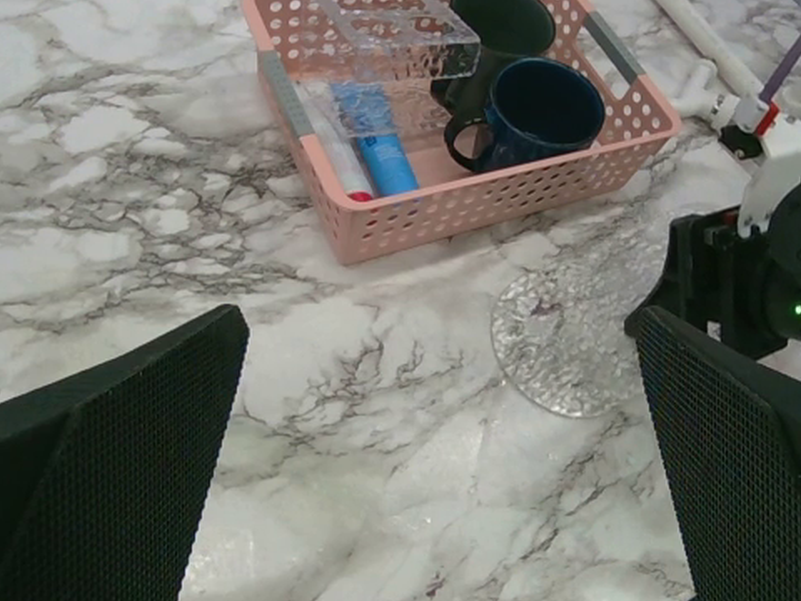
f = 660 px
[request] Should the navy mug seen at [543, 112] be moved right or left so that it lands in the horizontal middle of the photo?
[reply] Left.
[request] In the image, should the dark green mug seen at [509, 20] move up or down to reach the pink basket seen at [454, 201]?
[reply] Down.
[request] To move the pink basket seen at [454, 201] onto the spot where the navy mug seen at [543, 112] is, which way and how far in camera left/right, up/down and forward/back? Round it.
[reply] 7 cm to the right, 8 cm up and 9 cm forward.
